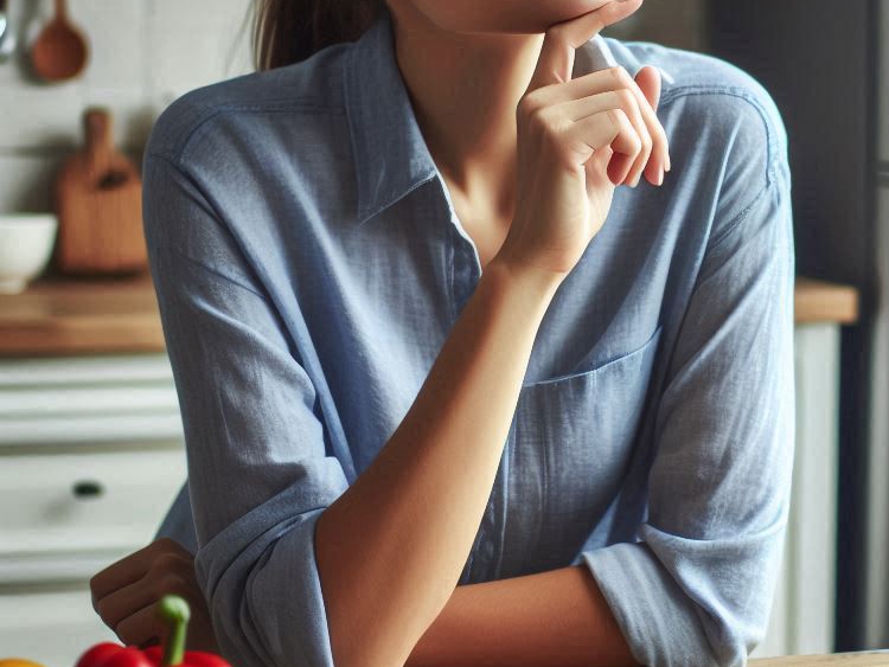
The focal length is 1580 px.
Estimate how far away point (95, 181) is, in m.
2.654
